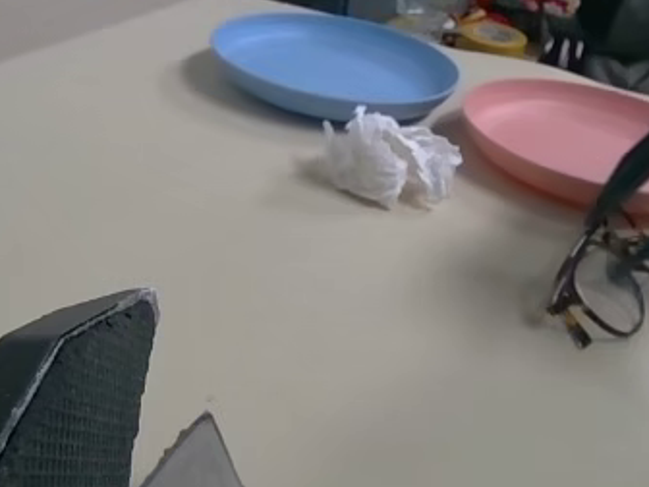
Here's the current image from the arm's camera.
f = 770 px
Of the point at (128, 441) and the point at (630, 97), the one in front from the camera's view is the point at (128, 441).
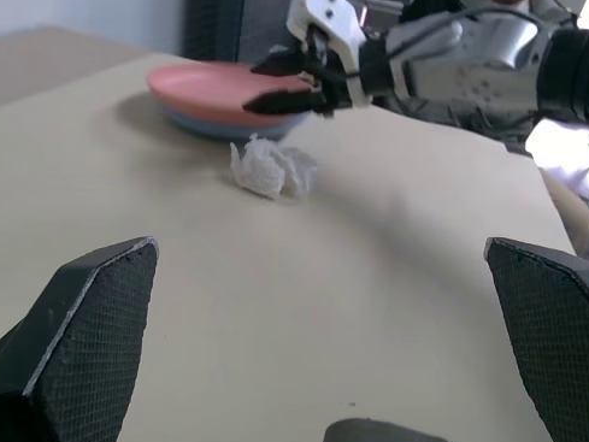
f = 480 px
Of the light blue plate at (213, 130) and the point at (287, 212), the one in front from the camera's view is the point at (287, 212).
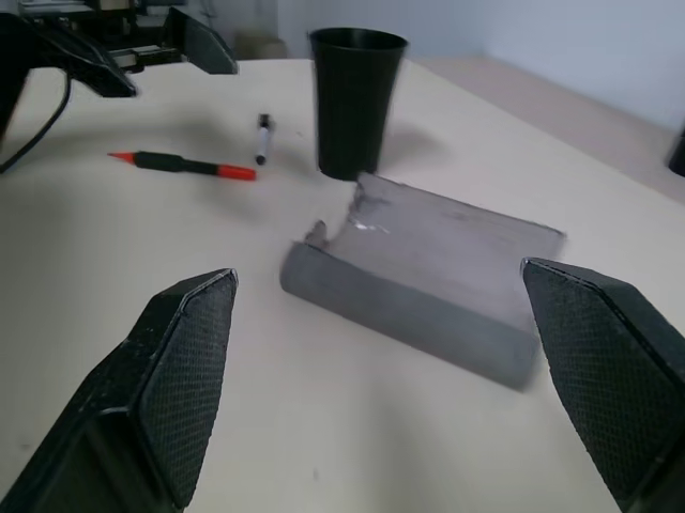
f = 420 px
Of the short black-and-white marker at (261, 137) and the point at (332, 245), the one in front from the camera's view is the point at (332, 245).
